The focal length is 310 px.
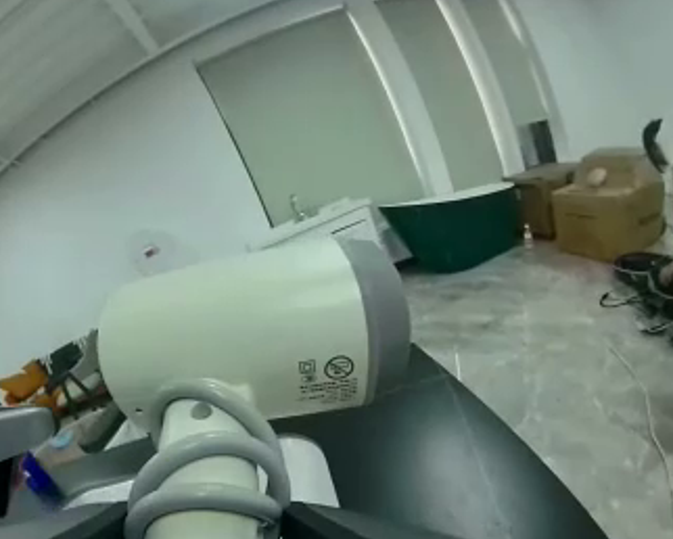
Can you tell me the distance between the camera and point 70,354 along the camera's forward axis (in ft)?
7.742

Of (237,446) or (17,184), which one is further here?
(17,184)

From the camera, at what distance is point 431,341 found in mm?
1882

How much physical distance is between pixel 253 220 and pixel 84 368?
6.178 feet

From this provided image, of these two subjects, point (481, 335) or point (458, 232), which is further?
point (458, 232)

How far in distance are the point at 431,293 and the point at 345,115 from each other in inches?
66.51

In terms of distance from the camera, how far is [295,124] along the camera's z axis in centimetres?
281.7

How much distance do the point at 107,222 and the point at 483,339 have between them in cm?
304.0

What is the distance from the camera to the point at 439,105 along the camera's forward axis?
3.046 metres

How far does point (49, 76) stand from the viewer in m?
1.720

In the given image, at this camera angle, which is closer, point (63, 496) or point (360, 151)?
point (63, 496)

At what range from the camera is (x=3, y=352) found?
2177 millimetres

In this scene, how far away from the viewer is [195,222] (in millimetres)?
2674

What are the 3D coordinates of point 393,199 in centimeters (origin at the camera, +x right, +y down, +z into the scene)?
(53.8, -64.5, 313.4)

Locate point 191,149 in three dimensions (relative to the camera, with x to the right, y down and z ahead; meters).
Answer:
(-1.184, -1.110, 2.586)

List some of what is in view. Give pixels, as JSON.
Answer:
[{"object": "dryer", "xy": [251, 329]}]

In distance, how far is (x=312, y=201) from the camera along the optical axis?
2944mm

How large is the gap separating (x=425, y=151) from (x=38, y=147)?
356.1 cm
